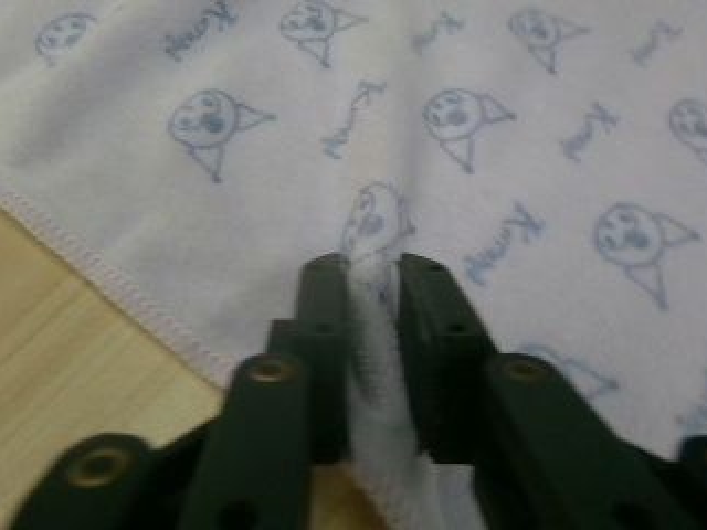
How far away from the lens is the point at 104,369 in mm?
103

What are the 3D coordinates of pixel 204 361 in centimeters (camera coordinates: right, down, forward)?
(-2.9, 1.8, 9.0)

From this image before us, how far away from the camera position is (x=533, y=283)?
0.402 feet

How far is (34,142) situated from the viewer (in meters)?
0.11

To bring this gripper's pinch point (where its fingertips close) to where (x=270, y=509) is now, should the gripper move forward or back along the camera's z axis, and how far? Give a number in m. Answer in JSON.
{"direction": "back", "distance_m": 0.066}

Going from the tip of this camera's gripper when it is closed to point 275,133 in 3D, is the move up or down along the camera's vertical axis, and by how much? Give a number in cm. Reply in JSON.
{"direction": "up", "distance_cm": 4.5}

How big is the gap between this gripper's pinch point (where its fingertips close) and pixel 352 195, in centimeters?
2.7

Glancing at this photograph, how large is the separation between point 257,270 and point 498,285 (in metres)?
0.06

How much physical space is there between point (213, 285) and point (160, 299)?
1.2 cm

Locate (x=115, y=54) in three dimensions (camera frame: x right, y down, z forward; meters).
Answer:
(-0.069, -0.061, 0.134)

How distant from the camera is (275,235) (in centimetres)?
11.6

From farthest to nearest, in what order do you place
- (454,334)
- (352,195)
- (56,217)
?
1. (352,195)
2. (56,217)
3. (454,334)

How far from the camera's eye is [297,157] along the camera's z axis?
5.22 inches

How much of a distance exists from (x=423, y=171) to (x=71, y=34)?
110mm

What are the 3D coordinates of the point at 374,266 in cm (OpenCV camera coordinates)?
(0.4, 0.0, 10.6)

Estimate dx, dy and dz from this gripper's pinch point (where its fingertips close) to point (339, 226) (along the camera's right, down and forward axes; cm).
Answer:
(-0.6, -1.7, 0.3)

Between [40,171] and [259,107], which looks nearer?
[40,171]

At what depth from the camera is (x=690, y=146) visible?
0.17 m

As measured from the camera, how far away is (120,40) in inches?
5.38

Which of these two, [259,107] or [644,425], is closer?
[644,425]

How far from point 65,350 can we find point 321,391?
67mm

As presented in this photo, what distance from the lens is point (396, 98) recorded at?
15.0cm

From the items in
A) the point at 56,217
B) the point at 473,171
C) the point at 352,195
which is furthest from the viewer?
the point at 473,171

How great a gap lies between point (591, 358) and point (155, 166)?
0.12 m

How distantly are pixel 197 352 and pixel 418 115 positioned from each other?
0.333ft

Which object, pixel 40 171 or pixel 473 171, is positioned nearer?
pixel 40 171

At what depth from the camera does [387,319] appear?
9.9cm
